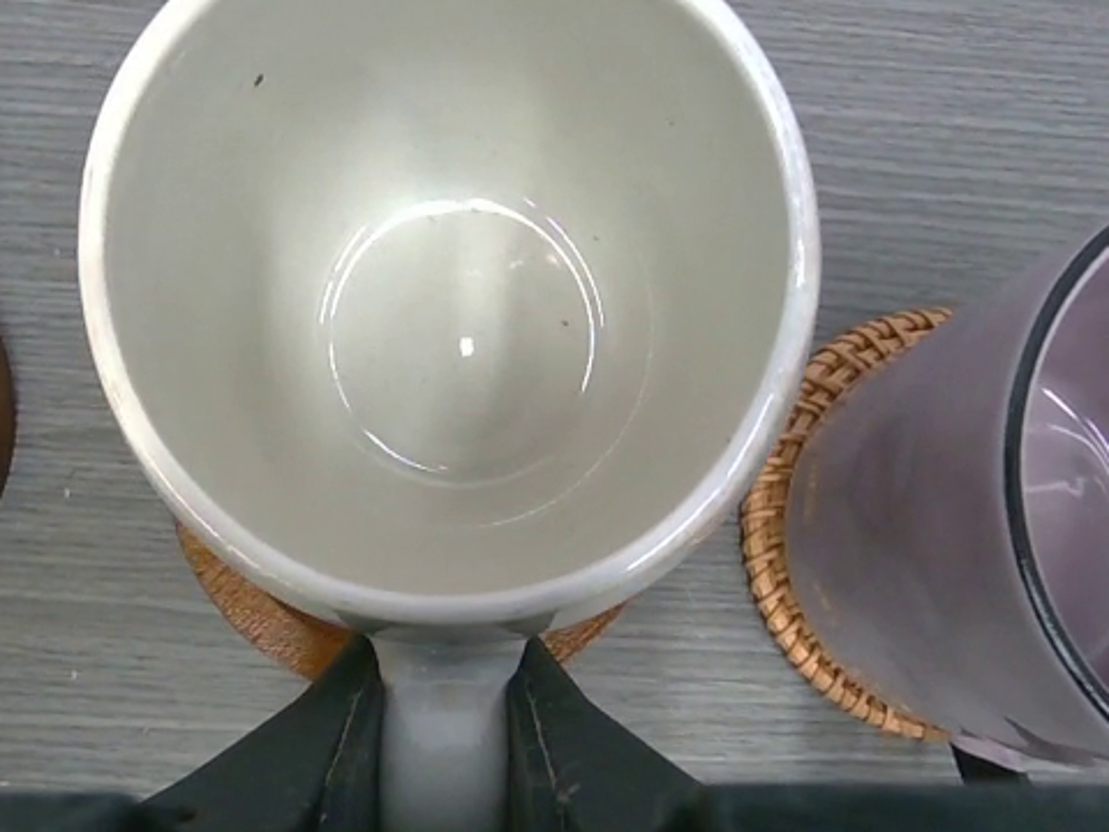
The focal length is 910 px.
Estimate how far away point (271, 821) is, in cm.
7.2
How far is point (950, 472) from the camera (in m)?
0.126
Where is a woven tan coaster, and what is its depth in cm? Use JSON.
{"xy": [869, 336], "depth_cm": 20.5}
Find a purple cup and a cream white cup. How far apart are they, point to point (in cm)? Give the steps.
Purple cup: at (996, 521), depth ~ 11.5 cm
Cream white cup: at (453, 248), depth ~ 14.9 cm
Offset across the image ~ 8.3 cm
Depth offset = 14.9 - 11.5 = 3.4 cm
Total distance = sqrt(offset across the image**2 + depth offset**2) = sqrt(8.3**2 + 3.4**2) = 9.0 cm
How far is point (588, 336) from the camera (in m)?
0.147
